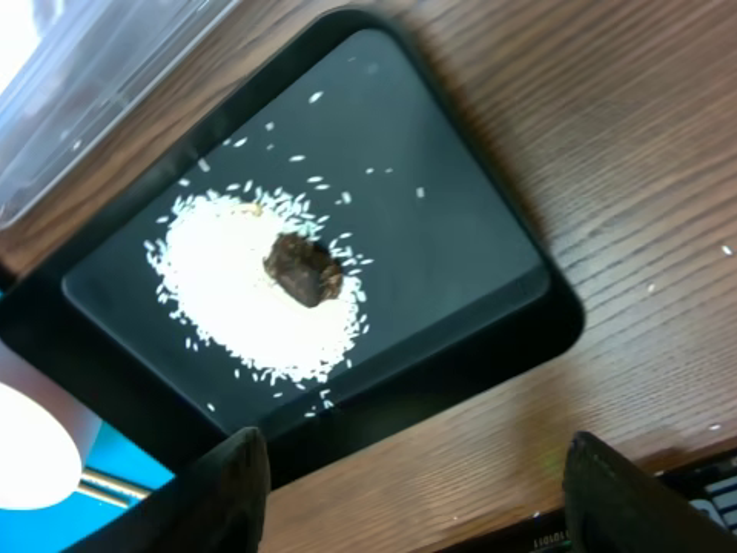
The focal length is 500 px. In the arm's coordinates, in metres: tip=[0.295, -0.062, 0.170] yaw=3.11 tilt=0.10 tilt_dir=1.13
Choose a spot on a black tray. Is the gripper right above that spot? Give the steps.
Black tray: at (473, 307)
Going straight down, the gripper lands at: (430, 168)
Error right in the image ≈ 0.027 m
Error up in the image ≈ -0.081 m
Image right, in the arm's axes = (cos(yaw), sin(yaw)) = (cos(3.11), sin(3.11)) = (-1.000, 0.032)
Image up, in the arm's axes = (-sin(yaw), cos(yaw)) = (-0.032, -1.000)
Move = error right * image right + error up * image up = 0.027 * (-1.000, 0.032) + (-0.081) * (-0.032, -1.000) = (-0.024, 0.082) m
Goal = tip + move = (0.295, -0.062) + (-0.024, 0.082) = (0.271, 0.020) m
Length of the move = sqrt((-0.024)^2 + 0.082^2) = 0.085 m
Lined up (within 0.02 m)? 0.085 >= 0.02, so no
